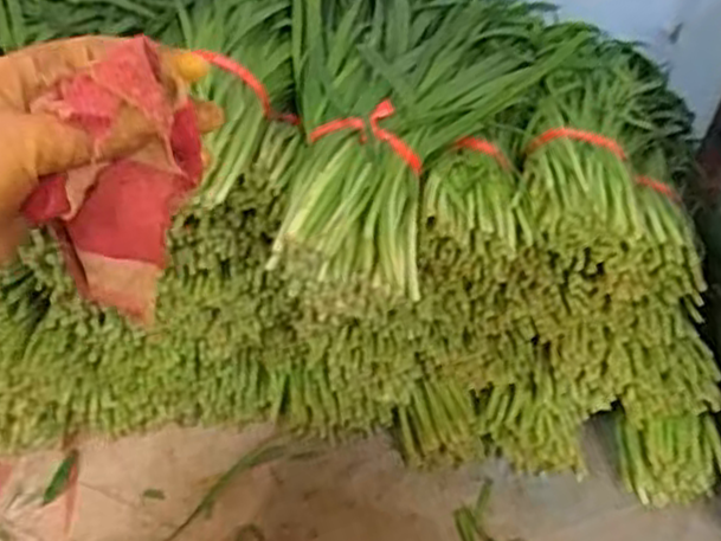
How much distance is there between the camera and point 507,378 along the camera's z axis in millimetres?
855

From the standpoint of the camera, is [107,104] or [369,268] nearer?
[107,104]

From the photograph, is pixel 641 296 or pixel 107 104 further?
pixel 641 296

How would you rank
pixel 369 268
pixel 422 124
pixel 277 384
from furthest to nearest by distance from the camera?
pixel 277 384
pixel 422 124
pixel 369 268

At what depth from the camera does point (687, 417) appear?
840mm

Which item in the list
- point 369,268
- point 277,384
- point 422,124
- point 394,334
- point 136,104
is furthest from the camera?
point 277,384

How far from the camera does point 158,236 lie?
15.59 inches

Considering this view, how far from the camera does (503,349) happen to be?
838mm

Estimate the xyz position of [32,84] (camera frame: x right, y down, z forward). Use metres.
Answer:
(-0.138, -0.078, 0.370)

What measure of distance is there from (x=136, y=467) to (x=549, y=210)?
0.47 meters

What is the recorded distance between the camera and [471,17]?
0.84 m

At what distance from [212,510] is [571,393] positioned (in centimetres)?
35.0

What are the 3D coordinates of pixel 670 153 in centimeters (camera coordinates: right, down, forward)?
(30.7, -11.6, 87.7)

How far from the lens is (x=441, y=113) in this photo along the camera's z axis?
0.73 metres

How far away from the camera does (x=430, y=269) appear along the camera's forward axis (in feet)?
2.46

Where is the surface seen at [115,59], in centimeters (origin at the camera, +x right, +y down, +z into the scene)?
(-10.3, -8.9, 36.8)

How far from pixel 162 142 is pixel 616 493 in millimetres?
648

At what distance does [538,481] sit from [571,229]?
28.1 centimetres

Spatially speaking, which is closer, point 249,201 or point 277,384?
point 249,201

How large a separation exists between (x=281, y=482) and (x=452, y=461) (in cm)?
16.7

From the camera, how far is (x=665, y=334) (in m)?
0.81

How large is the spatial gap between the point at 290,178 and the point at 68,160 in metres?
0.34

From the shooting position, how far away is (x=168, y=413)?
0.88m
